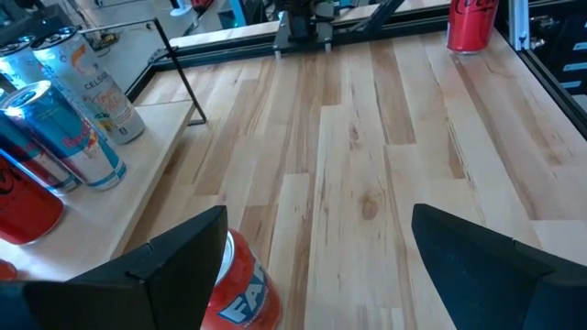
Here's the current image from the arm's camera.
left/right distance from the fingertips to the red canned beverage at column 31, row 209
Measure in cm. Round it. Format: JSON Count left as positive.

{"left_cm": 31}

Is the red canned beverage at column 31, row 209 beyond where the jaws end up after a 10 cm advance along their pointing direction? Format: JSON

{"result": true}

